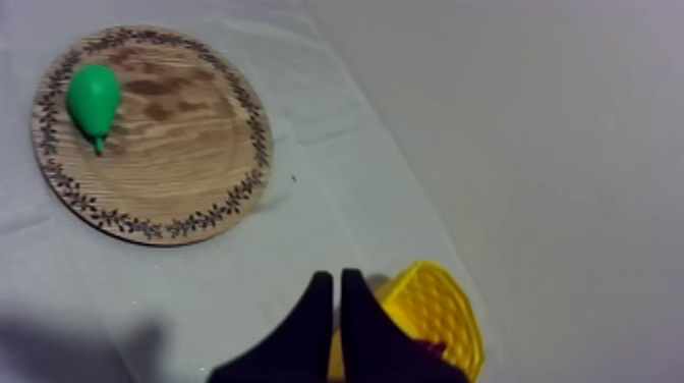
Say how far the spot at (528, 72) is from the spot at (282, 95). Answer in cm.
Somewhere around 37.4 cm.
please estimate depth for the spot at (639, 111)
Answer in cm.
Roughly 46.1 cm from the viewpoint.
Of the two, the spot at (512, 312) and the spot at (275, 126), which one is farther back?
That's the spot at (512, 312).
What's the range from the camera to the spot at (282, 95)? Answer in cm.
I'd estimate 56.2 cm.
